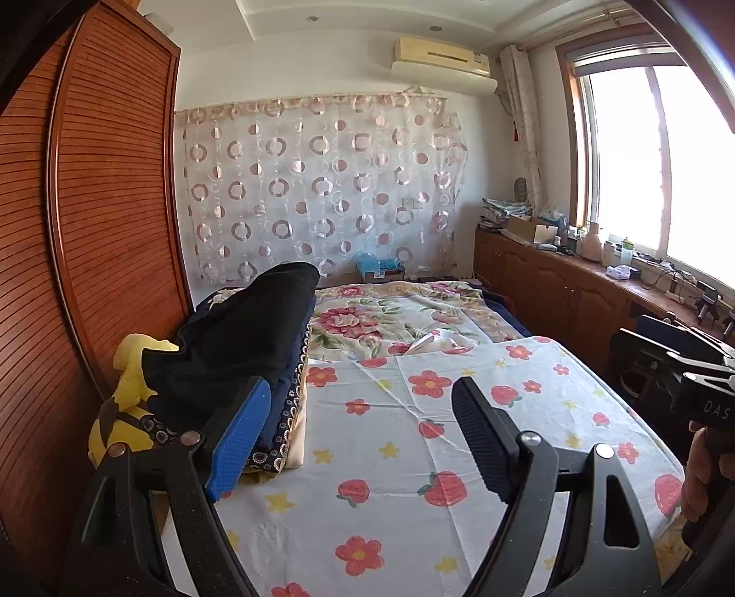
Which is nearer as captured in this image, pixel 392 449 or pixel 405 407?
pixel 392 449

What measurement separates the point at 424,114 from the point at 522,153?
85.5 centimetres

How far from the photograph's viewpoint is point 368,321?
1177 mm

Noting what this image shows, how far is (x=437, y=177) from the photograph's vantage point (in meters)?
1.987

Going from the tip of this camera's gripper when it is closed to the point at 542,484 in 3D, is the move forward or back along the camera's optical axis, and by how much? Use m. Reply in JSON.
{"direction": "back", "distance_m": 0.075}

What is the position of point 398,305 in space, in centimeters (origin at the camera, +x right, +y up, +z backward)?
(17.9, 1.8, -131.2)

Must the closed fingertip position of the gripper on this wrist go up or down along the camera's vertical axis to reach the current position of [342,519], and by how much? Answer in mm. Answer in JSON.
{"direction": "down", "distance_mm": 176}

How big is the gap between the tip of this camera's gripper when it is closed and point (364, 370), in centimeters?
34.4

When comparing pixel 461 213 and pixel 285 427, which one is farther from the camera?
pixel 461 213

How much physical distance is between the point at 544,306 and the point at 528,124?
1.418 metres

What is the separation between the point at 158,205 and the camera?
0.913 m

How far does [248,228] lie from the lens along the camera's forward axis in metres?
1.969

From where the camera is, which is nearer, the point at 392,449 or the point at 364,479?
the point at 364,479

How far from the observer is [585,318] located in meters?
1.165

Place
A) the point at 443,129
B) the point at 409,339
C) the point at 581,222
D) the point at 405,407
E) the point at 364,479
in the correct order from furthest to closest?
the point at 443,129
the point at 581,222
the point at 409,339
the point at 405,407
the point at 364,479

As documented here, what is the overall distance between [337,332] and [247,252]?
1.337m

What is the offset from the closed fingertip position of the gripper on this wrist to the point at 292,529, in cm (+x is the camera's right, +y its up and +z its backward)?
(-6.7, -18.4, -8.4)

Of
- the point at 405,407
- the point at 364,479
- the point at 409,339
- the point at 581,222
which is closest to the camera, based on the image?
the point at 364,479

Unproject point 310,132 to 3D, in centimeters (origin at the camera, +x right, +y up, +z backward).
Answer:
(-36.3, 128.3, -175.6)

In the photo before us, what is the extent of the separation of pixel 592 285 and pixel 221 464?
1.627m

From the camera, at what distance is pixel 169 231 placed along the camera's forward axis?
1019 mm

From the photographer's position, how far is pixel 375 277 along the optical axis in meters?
1.995

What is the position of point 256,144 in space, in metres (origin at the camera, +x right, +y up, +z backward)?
(-0.759, 1.206, -1.730)

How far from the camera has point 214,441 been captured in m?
0.072

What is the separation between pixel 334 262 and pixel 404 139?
1102 mm

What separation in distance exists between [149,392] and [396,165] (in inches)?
81.21

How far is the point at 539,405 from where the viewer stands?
34.8 centimetres
